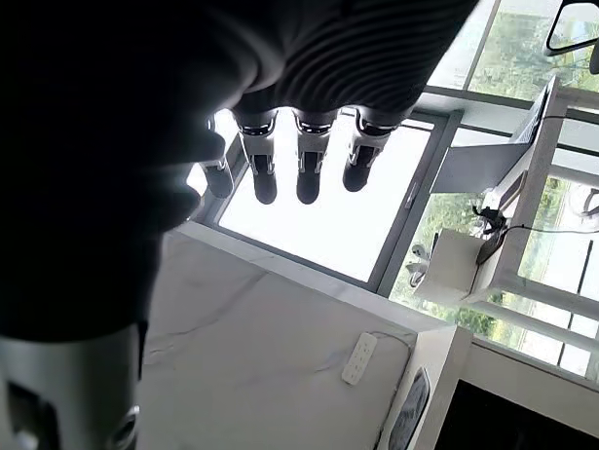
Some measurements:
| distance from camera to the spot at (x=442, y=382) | 72 centimetres |
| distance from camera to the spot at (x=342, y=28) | 7 centimetres |
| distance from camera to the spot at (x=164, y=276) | 150 centimetres |
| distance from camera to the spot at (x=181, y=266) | 149 centimetres |
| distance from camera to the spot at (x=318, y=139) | 15 centimetres |
